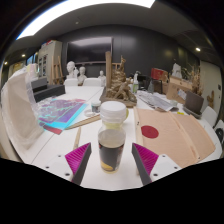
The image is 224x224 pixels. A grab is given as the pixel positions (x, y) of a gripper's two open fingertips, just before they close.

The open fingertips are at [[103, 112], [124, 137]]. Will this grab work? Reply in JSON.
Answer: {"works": true}

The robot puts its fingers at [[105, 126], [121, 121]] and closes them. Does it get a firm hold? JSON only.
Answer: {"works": false, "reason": "too_narrow"}

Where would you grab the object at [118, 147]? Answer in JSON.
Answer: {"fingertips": [[93, 122], [131, 125]]}

